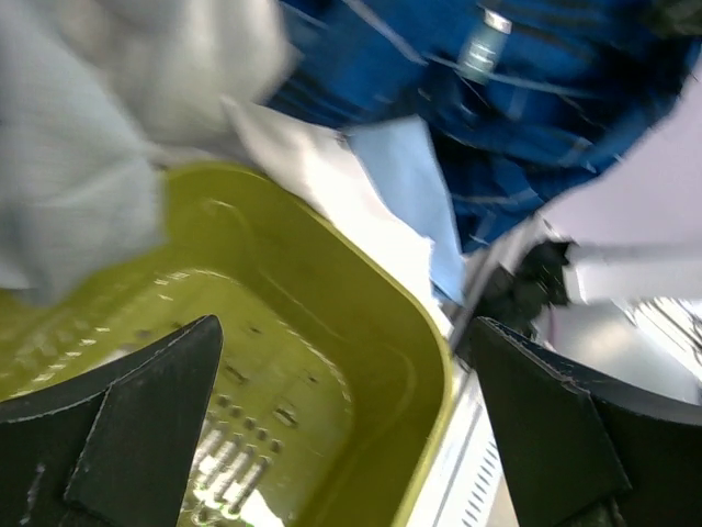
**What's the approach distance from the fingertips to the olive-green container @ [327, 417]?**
79 mm.

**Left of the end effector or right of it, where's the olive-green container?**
Left.

